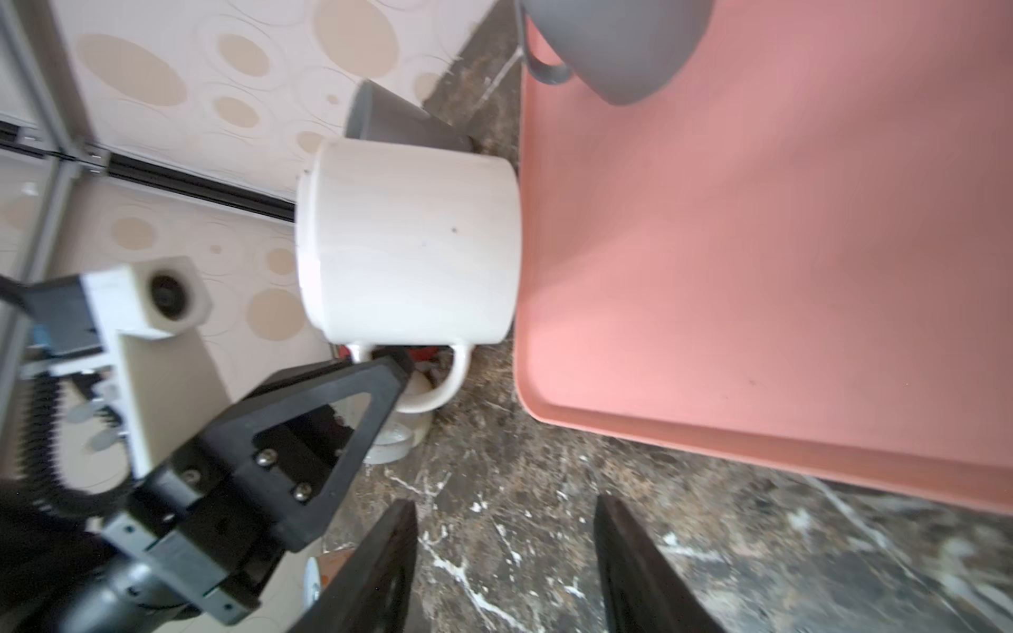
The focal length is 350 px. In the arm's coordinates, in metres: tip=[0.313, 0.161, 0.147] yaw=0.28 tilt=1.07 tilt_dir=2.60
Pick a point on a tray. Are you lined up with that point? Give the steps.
Tray: pixel (765, 304)
Spot straight below the gripper: (712, 462)
Offset right in the image ≈ 0.032 m
Offset up in the image ≈ 0.069 m
Image right, in the arm's axes = (cos(yaw), sin(yaw)) = (cos(0.28), sin(0.28)) = (0.961, 0.276)
Image up, in the arm's axes = (-sin(yaw), cos(yaw)) = (-0.276, 0.961)
Move = offset right · image right + offset up · image up = 0.032 · (0.961, 0.276) + 0.069 · (-0.276, 0.961) = (0.012, 0.075) m
Goal = tip + move = (0.313, 0.161) + (0.012, 0.075) = (0.325, 0.236) m
Distance to move = √(0.012² + 0.075²) = 0.076 m
Lined up (within 0.02 m)? 0.076 ≥ 0.02, so no
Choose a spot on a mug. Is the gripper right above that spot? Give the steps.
Mug: pixel (406, 214)
Spot straight below the gripper: (712, 462)
Offset right in the image ≈ -0.041 m
Offset up in the image ≈ 0.094 m
Image right, in the arm's axes = (cos(yaw), sin(yaw)) = (cos(0.28), sin(0.28)) = (0.961, 0.276)
Image up, in the arm's axes = (-sin(yaw), cos(yaw)) = (-0.276, 0.961)
Move = offset right · image right + offset up · image up = -0.041 · (0.961, 0.276) + 0.094 · (-0.276, 0.961) = (-0.065, 0.079) m
Goal = tip + move = (0.313, 0.161) + (-0.065, 0.079) = (0.248, 0.240) m
Distance to move = √((-0.065)² + 0.079²) = 0.102 m
Lined up (within 0.02 m)? 0.102 ≥ 0.02, so no
